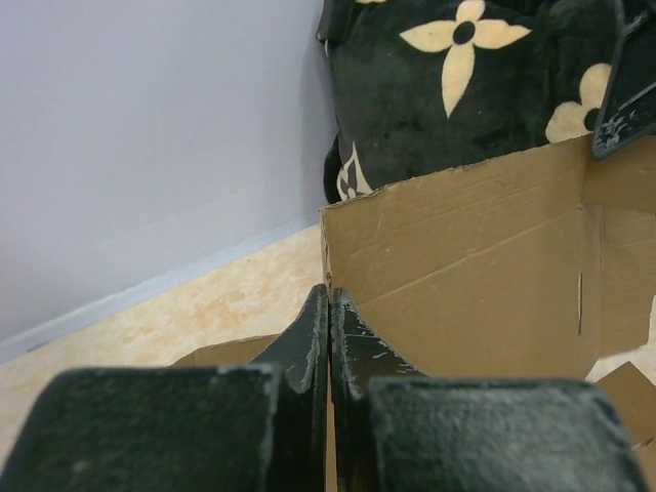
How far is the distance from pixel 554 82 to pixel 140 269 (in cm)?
61.2

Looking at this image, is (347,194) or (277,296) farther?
(347,194)

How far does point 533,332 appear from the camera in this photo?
311 mm

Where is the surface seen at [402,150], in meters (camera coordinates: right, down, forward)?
(0.093, -0.130, 0.540)

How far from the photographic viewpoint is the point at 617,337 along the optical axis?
401 mm

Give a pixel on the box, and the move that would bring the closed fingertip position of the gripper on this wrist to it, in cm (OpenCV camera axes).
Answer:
[483,267], offset (9.5, -0.6, 10.7)

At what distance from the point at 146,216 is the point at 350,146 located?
312 mm

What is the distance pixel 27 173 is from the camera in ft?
1.530

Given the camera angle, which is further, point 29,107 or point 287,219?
point 287,219

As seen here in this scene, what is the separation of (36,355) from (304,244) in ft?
1.293

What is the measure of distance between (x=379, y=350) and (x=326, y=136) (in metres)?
0.619

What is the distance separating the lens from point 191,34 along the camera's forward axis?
19.43 inches

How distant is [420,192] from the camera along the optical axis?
21.1 cm

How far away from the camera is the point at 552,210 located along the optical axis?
28.1cm

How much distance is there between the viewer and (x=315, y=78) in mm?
613

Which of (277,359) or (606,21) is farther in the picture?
(606,21)

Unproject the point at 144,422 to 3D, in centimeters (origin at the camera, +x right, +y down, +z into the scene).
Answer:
(-1.5, 1.4, 3.1)

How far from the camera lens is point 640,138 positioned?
26.8 cm
